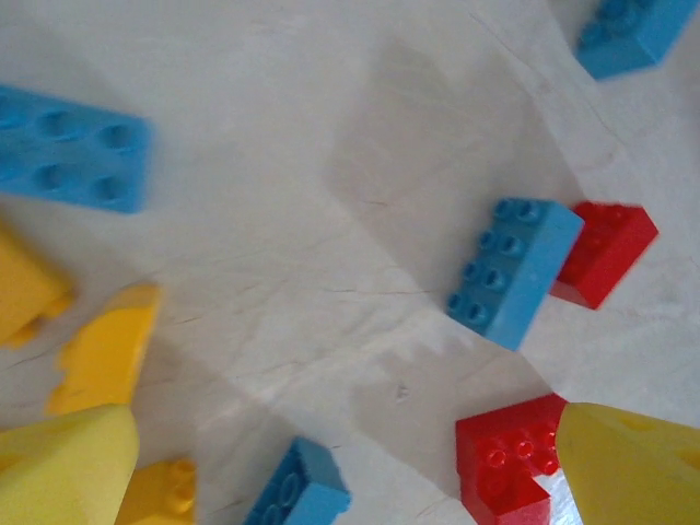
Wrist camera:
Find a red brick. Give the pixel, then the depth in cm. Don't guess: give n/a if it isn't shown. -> (505,461), 20.7 cm
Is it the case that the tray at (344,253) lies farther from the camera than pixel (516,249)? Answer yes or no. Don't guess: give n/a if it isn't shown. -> n/a
